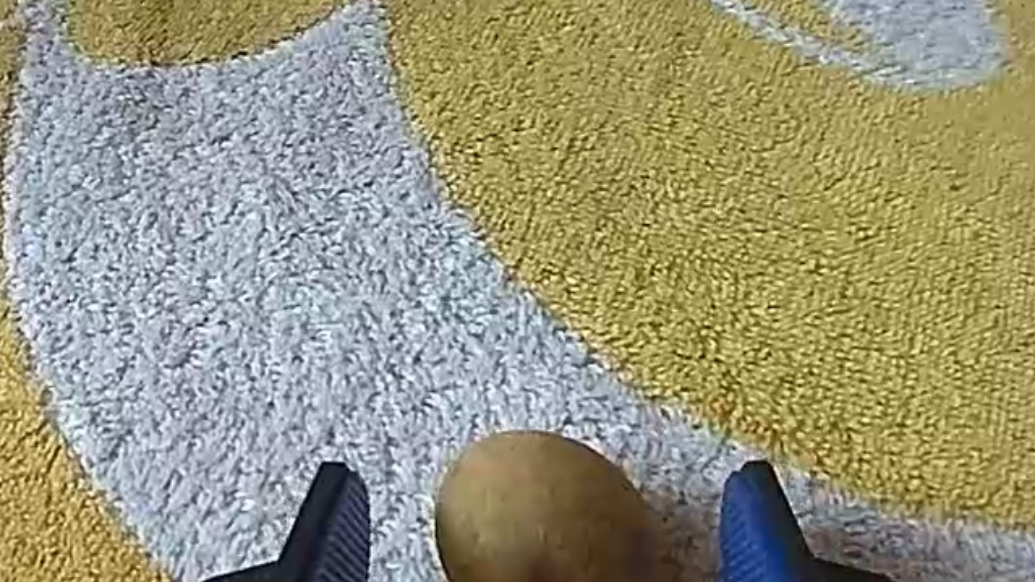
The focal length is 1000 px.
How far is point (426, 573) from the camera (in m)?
0.136
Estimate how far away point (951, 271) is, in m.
0.154
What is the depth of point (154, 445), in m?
0.153
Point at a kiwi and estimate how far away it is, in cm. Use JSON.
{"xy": [543, 527], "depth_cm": 11.5}
